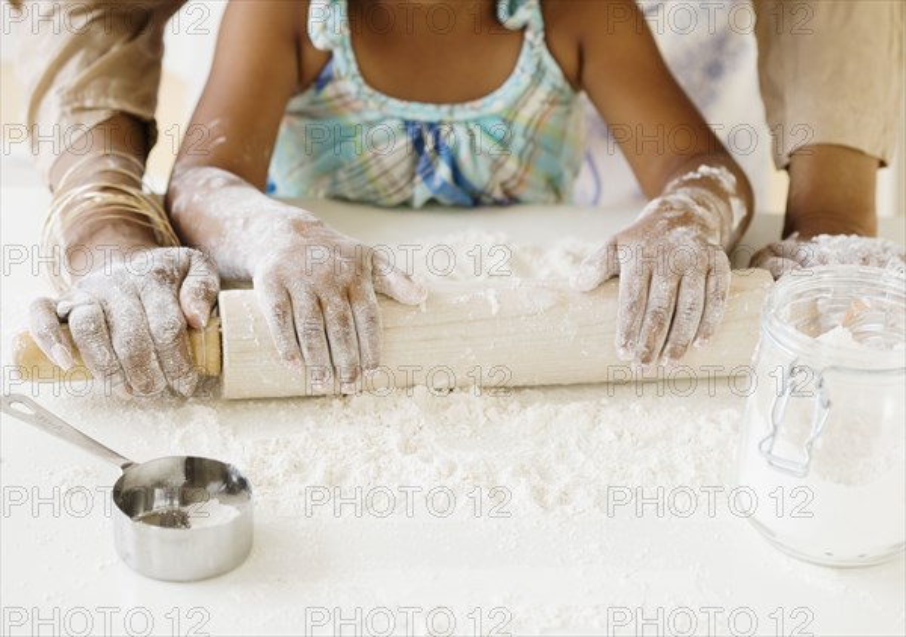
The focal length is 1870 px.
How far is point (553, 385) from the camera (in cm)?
106.9
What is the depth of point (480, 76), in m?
1.324
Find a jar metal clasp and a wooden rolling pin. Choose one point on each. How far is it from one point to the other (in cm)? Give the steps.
Jar metal clasp: pixel (779, 414), depth ~ 90.6 cm
Wooden rolling pin: pixel (459, 343), depth ~ 104.2 cm
Gap in the image plane ~ 15.8 cm
Depth gap = 104.2 - 90.6 = 13.6 cm
Total distance = sqrt(gap in the image plane**2 + depth gap**2) = sqrt(15.8**2 + 13.6**2) = 20.8 cm
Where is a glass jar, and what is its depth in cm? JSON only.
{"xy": [829, 417], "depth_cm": 90.7}
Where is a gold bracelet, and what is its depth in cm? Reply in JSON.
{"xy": [97, 206], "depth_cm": 115.8}
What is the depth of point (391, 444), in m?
1.000
